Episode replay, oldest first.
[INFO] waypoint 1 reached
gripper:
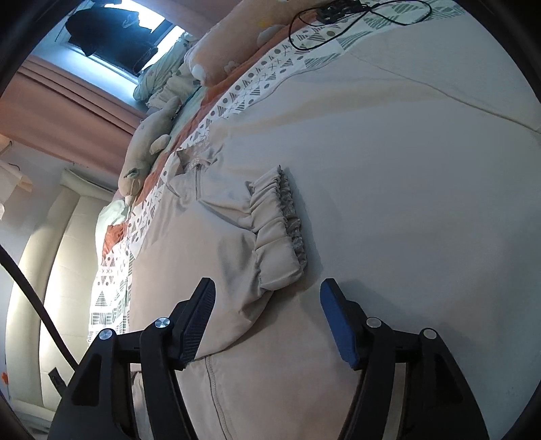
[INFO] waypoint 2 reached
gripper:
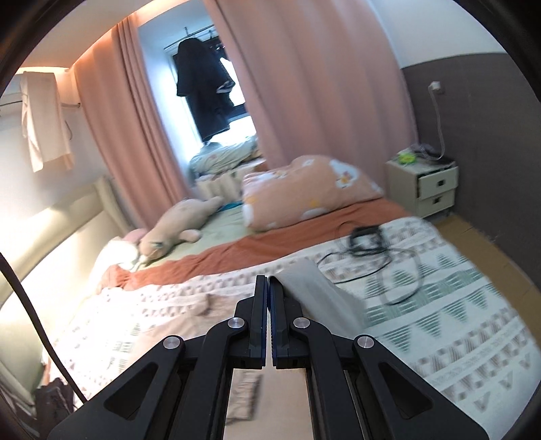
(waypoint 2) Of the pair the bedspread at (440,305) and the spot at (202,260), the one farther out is the spot at (202,260).
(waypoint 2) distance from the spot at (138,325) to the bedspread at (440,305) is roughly 35 inches
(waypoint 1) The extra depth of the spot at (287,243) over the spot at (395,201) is 1 inch.
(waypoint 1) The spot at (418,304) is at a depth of 4 inches.
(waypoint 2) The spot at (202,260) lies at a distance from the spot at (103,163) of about 55 inches.
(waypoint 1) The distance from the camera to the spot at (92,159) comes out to 42 inches.
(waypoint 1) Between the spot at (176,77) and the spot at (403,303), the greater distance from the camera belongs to the spot at (176,77).
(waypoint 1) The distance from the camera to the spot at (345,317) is 3 inches.
